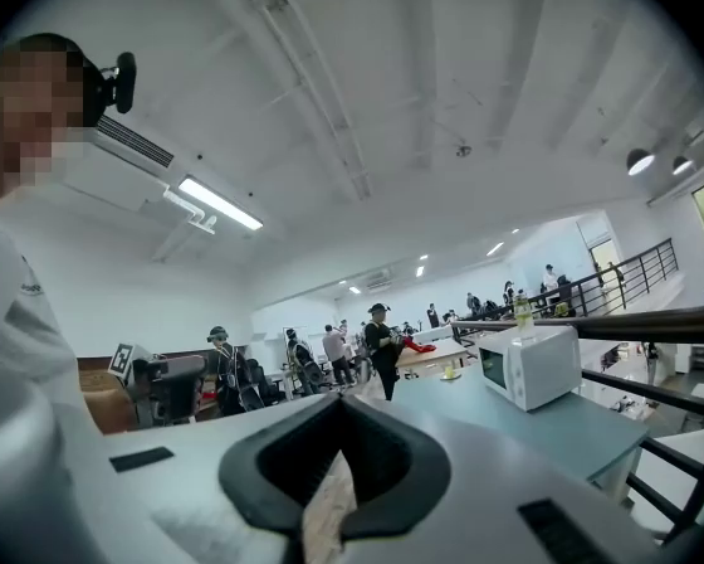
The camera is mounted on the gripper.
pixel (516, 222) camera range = 258 cm
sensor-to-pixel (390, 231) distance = 304 cm
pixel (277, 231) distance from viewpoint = 315 cm
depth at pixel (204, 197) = 158 cm
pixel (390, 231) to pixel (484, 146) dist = 237 cm
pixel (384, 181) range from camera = 316 cm
